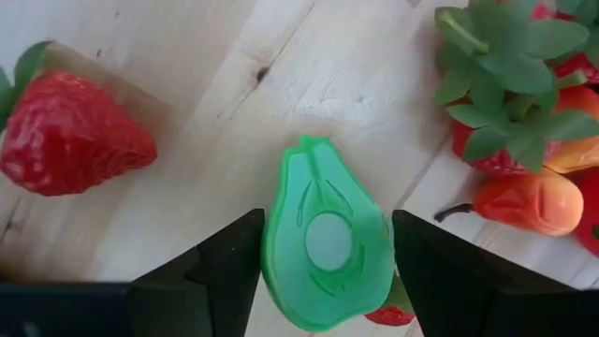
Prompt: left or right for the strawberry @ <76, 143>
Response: left

